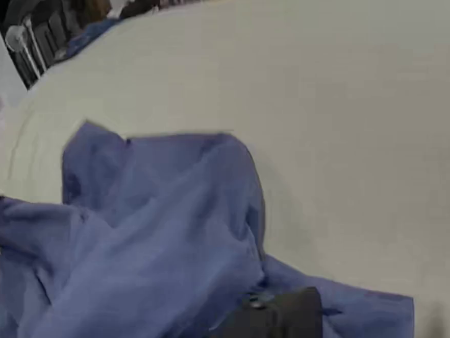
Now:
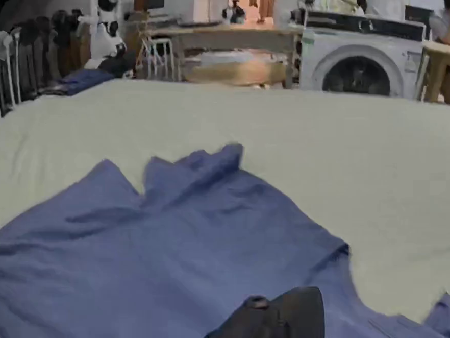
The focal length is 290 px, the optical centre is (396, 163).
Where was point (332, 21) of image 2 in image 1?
out of view
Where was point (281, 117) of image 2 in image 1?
[307, 16]
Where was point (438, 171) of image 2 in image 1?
out of view
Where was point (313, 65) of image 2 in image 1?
out of view
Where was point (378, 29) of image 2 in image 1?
out of view
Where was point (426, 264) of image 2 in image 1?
out of view
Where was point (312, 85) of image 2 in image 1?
out of view
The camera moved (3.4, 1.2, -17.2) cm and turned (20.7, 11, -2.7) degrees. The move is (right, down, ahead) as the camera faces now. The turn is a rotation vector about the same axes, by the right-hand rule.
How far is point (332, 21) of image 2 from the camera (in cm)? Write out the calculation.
In image 1: out of view, so can't triangulate
Depth ~ 124.6 cm
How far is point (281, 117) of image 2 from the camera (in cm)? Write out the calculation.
In image 1: (307, 16)
Lens distortion: too large to triangulate
Depth ~ 67.4 cm
